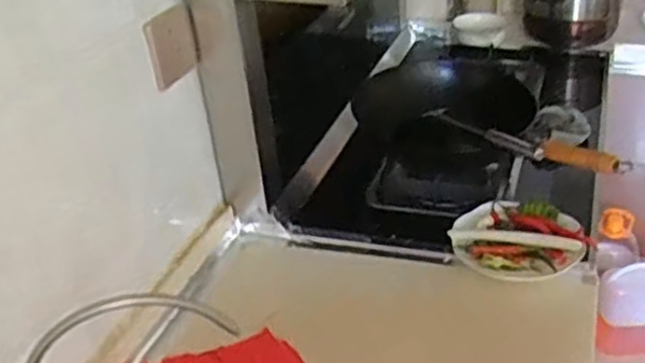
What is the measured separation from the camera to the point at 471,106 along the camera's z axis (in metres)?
1.271

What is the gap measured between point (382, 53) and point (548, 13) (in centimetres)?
39.8

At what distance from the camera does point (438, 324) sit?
0.977 m

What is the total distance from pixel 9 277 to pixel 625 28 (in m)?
1.472

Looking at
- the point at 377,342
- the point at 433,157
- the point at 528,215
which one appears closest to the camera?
the point at 377,342

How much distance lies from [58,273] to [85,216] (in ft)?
0.259

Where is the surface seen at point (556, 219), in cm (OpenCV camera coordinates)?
(35.9, 5.8, 108.3)

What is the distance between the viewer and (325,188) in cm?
141.5

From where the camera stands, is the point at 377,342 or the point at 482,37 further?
the point at 482,37

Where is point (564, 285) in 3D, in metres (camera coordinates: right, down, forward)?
(0.351, 0.150, 1.020)

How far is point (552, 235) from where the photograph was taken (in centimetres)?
104.4

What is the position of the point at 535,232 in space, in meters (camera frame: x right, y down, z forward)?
(0.319, 0.076, 1.062)

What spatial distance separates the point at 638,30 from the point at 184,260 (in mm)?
1242

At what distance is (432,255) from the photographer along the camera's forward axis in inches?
42.91

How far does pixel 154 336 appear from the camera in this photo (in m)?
0.993

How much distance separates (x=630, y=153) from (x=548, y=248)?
111.3 cm

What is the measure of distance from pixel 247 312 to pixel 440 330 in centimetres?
26.4

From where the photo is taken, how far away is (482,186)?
4.086 ft

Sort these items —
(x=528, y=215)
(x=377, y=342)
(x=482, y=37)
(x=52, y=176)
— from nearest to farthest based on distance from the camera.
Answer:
1. (x=52, y=176)
2. (x=377, y=342)
3. (x=528, y=215)
4. (x=482, y=37)

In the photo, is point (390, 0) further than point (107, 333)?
Yes

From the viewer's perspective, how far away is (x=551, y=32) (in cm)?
171.5

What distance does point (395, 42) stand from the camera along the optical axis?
174.6 cm

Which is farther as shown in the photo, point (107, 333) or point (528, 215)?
point (528, 215)
